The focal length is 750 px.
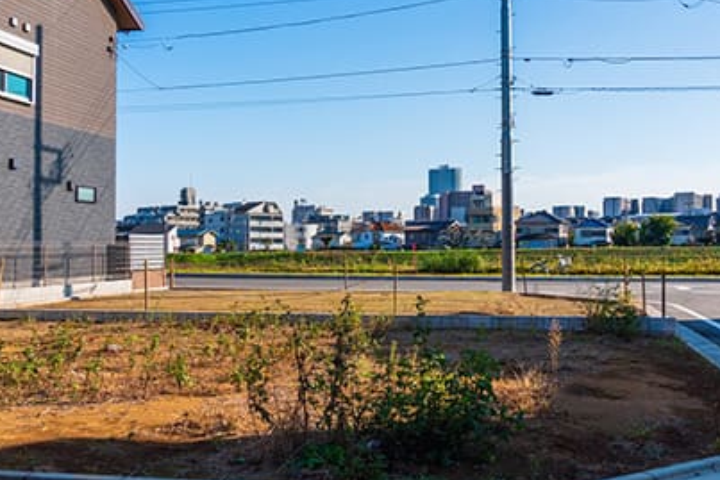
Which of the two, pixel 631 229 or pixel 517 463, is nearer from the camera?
pixel 517 463

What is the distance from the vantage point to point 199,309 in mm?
16378

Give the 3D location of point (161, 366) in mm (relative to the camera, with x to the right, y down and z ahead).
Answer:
(-2590, 1653, 9903)

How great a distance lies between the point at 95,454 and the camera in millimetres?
6312

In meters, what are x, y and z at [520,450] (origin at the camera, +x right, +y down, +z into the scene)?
(1.30, 1.70, 6.16)

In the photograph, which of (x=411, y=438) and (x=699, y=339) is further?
(x=699, y=339)

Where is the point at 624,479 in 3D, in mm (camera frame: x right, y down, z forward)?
(1945, 1758, 5613)

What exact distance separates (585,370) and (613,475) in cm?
417

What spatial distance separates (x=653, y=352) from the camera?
37.1ft

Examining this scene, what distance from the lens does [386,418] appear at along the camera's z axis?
19.7ft

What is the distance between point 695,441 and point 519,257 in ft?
112

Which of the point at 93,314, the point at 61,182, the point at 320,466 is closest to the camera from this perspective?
the point at 320,466

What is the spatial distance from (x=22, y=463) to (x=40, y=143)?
671 inches

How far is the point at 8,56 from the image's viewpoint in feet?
65.2

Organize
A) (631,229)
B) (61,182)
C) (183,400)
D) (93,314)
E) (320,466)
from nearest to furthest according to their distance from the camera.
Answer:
(320,466)
(183,400)
(93,314)
(61,182)
(631,229)

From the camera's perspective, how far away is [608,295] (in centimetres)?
1483

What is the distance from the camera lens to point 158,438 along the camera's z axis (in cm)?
678

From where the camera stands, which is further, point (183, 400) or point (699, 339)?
point (699, 339)

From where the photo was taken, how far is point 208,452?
20.8ft

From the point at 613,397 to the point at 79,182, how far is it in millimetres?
18954

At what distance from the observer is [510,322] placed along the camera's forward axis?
13.6 m

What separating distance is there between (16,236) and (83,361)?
1105 centimetres

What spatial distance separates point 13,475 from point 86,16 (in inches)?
799
